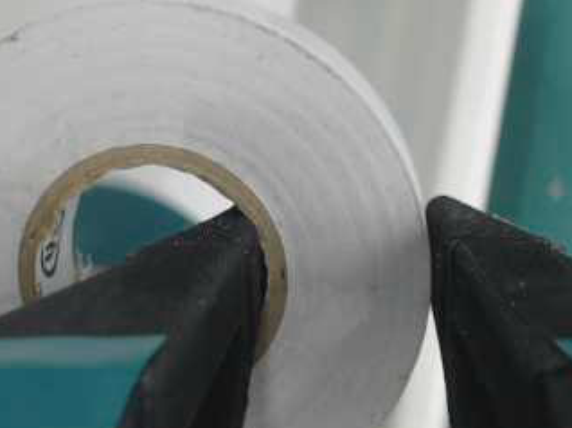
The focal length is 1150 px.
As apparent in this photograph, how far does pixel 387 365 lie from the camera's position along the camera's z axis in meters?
0.140

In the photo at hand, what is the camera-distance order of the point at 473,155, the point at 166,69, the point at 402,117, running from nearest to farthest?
the point at 166,69 < the point at 473,155 < the point at 402,117

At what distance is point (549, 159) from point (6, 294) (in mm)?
141

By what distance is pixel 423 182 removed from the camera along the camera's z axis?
20.4cm

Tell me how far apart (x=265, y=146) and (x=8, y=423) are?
0.171 feet

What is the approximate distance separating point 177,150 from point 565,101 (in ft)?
0.440

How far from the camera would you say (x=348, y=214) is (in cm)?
13.4

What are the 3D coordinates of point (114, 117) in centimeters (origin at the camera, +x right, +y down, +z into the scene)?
(-1.9, -1.1, 13.0)

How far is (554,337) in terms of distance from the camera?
0.320ft

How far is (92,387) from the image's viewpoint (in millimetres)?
90

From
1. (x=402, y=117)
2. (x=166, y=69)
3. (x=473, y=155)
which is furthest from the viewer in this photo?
(x=402, y=117)

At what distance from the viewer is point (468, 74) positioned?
0.200 meters

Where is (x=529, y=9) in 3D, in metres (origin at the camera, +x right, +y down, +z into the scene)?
(0.053, -0.044, 0.245)

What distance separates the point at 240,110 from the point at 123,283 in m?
0.027

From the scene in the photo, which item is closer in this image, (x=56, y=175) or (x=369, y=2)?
(x=56, y=175)

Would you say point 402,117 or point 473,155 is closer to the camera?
point 473,155

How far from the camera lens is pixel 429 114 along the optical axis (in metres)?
0.210

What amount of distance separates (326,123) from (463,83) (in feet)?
0.245

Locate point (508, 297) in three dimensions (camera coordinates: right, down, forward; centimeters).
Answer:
(2.1, 0.8, 10.6)

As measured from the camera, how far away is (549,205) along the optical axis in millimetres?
240

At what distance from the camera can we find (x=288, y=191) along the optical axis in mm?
133

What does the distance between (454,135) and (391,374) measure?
0.229 feet
